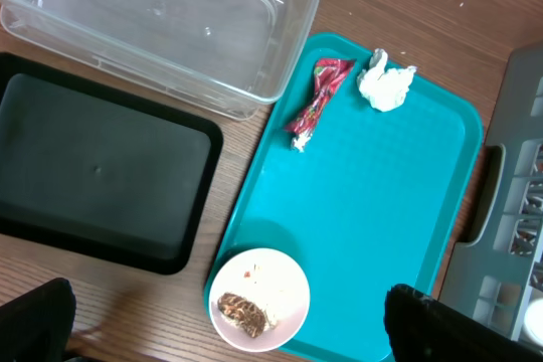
remaining fingertip advance to the white tissue near <383, 85>, in millimetres? -> The white tissue near <383, 85> is 366 mm ahead.
Estimate the distance from the fingertips to the red wrapper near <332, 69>. In millimetres, please. -> About 394 mm.
Looking at this photo, what's the depth of the bowl near <260, 276>, in millimetres? -> 410 mm from the camera.
How much left-right adjustment before the fingers are lined up with the bowl near <260, 276>, in millimetres? -> Something like 38 mm right.
Where's the white tissue near <383, 85> relative to the claw, left or right? -> Right, I think.
